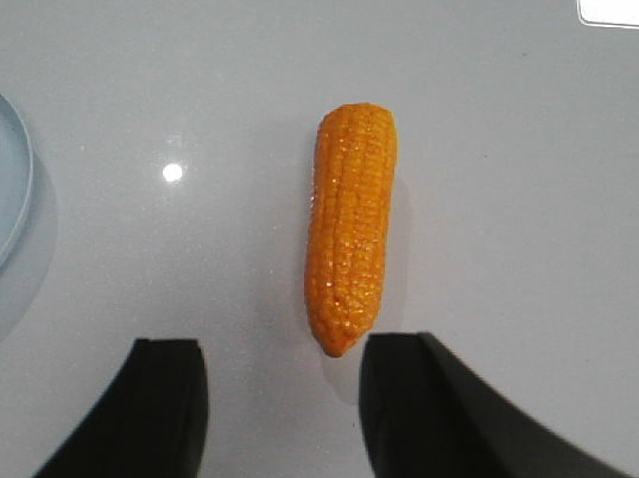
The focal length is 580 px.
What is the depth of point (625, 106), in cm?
36.0
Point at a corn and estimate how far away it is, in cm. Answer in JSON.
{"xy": [355, 151], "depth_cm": 29.9}
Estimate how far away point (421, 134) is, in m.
0.355
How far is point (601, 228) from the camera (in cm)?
32.4
